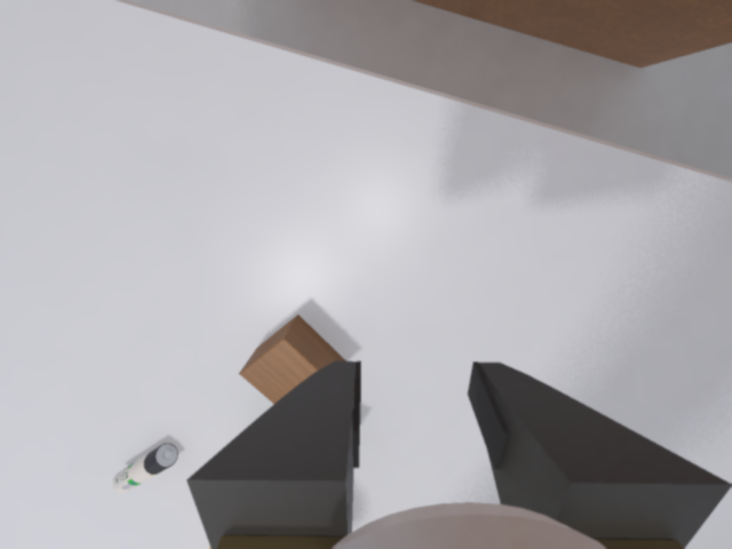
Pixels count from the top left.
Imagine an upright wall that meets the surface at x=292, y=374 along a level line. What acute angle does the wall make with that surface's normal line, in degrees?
0
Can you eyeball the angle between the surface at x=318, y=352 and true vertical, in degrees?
0
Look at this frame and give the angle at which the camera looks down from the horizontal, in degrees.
66
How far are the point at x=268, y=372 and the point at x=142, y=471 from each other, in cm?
18.9
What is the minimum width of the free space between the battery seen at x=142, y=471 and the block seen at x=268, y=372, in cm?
14.7
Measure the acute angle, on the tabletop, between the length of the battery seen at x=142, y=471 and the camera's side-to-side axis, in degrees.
38
